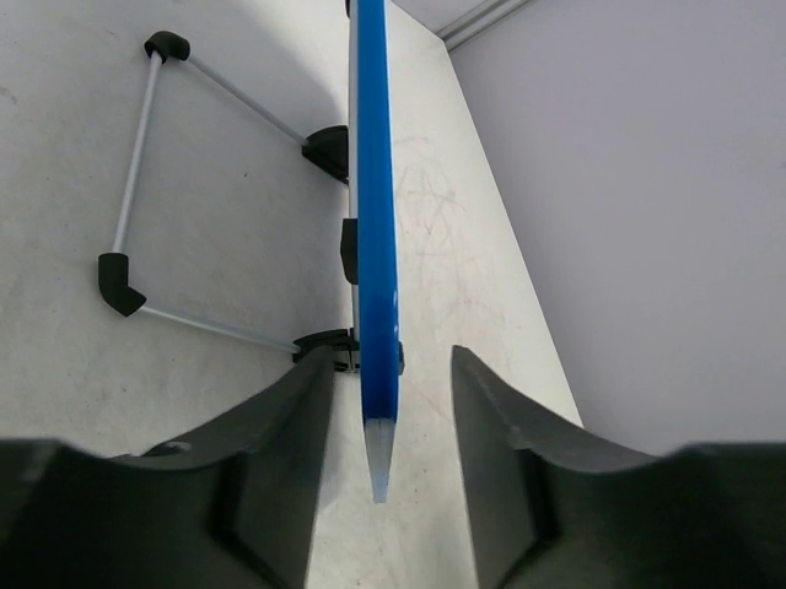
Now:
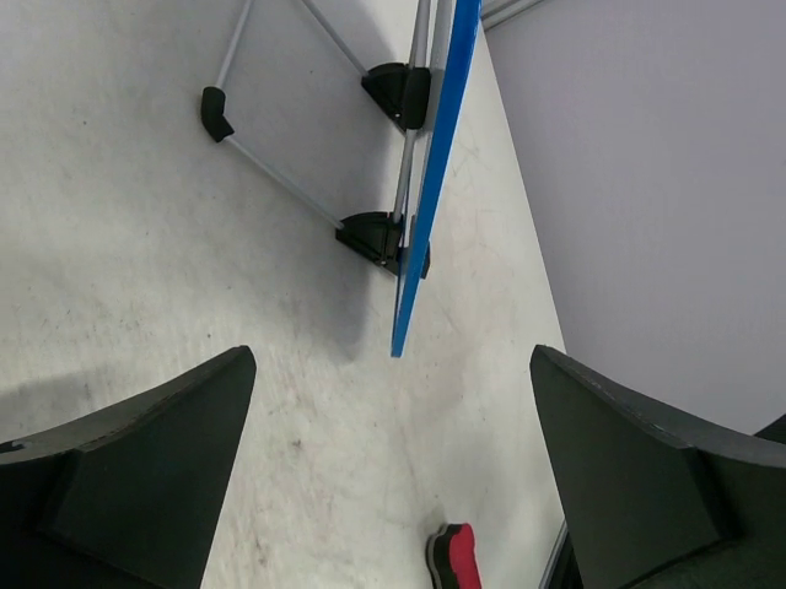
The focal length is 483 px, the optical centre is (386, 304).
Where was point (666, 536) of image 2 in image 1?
on the gripper
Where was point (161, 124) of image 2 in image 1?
[41, 320]
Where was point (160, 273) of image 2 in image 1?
hidden
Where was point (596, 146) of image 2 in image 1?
[578, 162]
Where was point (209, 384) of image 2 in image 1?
on the gripper
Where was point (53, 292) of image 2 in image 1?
out of view
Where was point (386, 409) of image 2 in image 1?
[370, 556]
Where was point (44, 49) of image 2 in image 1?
out of view
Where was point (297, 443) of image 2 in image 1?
out of view
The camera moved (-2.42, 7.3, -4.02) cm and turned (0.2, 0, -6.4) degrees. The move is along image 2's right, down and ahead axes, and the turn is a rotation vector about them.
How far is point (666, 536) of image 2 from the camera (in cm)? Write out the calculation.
In image 1: it moves with the camera, so can't triangulate
Estimated depth ≈ 7.5 cm
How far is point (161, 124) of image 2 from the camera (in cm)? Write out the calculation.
In image 1: (41, 320)
Lens distortion: small
Without the rotation = (41, 320) rotated by (-0.2, 0, 6.4) degrees = (41, 283)
Shift in y = 283 − 124 = 159 px
Pixels from centre = 283 − 304 = -21 px
Depth = (focal length × move down − pixels from centre × move ahead) / shift = (483 × 7.3 − (-21) × (-4.02)) / 159 = (3525.9 − 84.42) / 159 = 3441.48 / 159 = 21.6 cm
